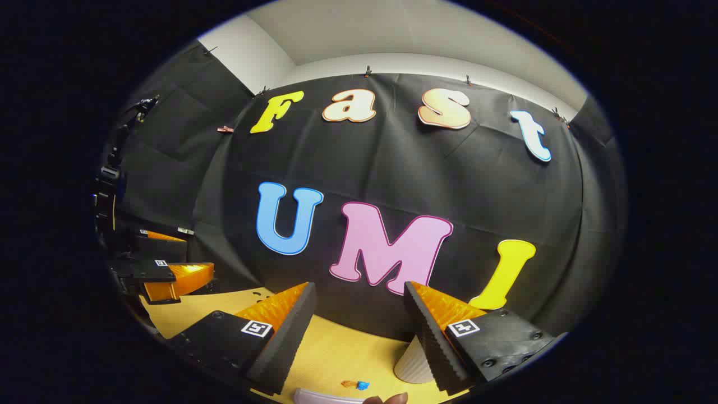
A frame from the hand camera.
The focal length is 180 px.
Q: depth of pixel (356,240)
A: 51.8cm
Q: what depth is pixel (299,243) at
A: 58.6cm
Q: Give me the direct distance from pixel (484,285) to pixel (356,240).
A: 43.8cm
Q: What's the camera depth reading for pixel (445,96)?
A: 45.5cm
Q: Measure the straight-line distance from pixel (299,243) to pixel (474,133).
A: 70.7cm
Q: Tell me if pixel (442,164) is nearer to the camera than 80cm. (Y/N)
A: Y
